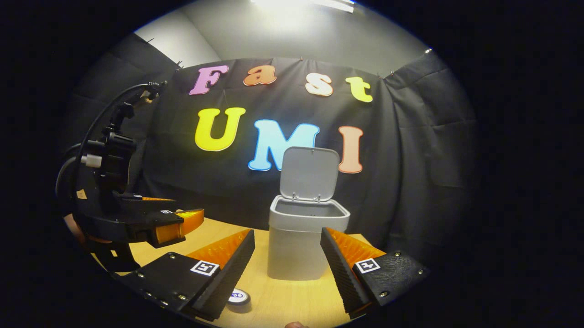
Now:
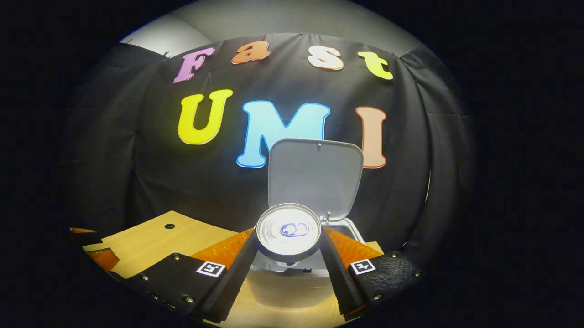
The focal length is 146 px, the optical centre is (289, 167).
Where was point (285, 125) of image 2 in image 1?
[286, 139]
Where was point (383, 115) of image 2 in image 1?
[360, 132]
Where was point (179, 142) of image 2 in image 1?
[194, 148]
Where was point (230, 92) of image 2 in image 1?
[243, 110]
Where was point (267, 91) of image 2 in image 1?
[273, 112]
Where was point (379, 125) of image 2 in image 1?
[357, 140]
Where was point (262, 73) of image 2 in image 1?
[269, 96]
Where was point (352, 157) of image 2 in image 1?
[334, 160]
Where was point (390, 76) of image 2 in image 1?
[370, 99]
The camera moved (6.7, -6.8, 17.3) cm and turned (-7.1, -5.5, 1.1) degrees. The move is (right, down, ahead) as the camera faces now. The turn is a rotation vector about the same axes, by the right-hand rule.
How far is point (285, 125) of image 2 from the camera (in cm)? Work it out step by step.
Same point in image 1: (286, 139)
Lens distortion: too large to triangulate
Estimated depth ≈ 53.5 cm
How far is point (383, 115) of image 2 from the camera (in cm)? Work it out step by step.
Same point in image 1: (360, 132)
Lens distortion: too large to triangulate
Estimated depth ≈ 51.9 cm
